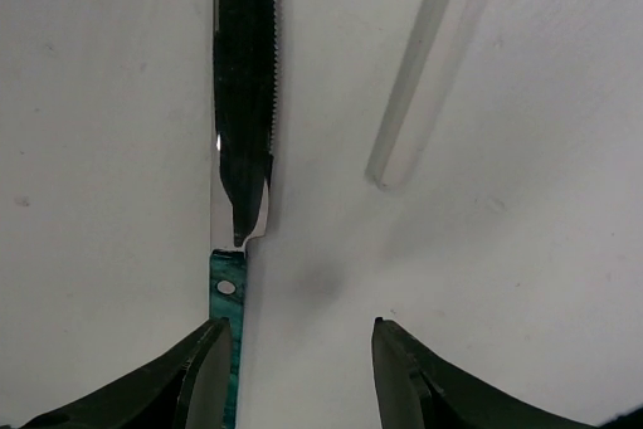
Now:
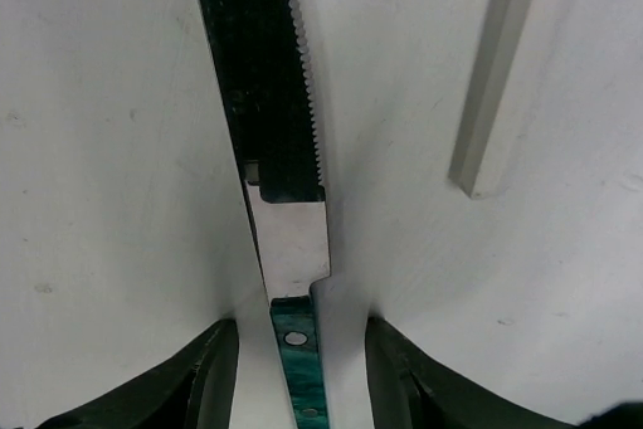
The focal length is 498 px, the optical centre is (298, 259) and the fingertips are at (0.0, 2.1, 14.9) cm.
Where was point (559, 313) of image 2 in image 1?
[438, 311]
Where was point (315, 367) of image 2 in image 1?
[237, 320]
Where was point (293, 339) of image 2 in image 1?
[224, 287]
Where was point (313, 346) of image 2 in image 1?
[239, 298]
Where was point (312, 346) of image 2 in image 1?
[238, 298]
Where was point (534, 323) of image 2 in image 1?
[418, 317]
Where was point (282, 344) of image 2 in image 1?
[213, 290]
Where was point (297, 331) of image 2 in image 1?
[228, 280]
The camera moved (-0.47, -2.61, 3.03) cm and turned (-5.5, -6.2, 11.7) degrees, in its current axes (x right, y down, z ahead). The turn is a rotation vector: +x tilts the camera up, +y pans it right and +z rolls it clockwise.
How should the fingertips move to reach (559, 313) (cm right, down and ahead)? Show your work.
In image 1: (438, 311)
Lens distortion: small
With the camera's turn undone = (438, 311) rotated by (5.5, 6.2, -11.7) degrees = (501, 228)
Shift in y = 228 - 313 = -85 px
Pixels from centre = 228 - 259 = -31 px
Depth = (focal length * move down - pixels from centre * move ahead) / shift = (498 * (-2.61) - (-31) * 3.03) / (-85) = (-1299.78 - (-93.93)) / (-85) = -1205.85 / (-85) = 14.2 cm
Right of the camera = (x - centre x) * depth / focal length = (559 - 298) * 14.2 / 498 = 7.4 cm
Down from the camera = (y - centre y) * depth / focal length = (313 - 259) * 14.2 / 498 = 1.5 cm
Offset = (right, down, depth) - fingertips = (7.4, 1.5, 14.2) - (0.0, 2.1, 14.9) = (7.4, -0.6, -0.7) cm
Would closing now pinch that exact spot? no
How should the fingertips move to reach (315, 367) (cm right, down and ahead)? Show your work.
In image 1: (237, 320)
Lens distortion: small
With the camera's turn undone = (237, 320) rotated by (5.5, 6.2, -11.7) degrees = (300, 277)
Shift in y = 277 - 367 = -90 px
Pixels from centre = 277 - 259 = 18 px
Depth = (focal length * move down - pixels from centre * move ahead) / shift = (498 * (-2.61) - 18 * 3.03) / (-90) = (-1299.78 - 54.54) / (-90) = -1354.32 / (-90) = 15.0 cm
Right of the camera = (x - centre x) * depth / focal length = (315 - 298) * 15.0 / 498 = 0.5 cm
Down from the camera = (y - centre y) * depth / focal length = (367 - 259) * 15.0 / 498 = 3.3 cm
Offset = (right, down, depth) - fingertips = (0.5, 3.3, 15.0) - (0.0, 2.1, 14.9) = (0.5, 1.2, 0.1) cm
Would closing now pinch that exact spot? yes
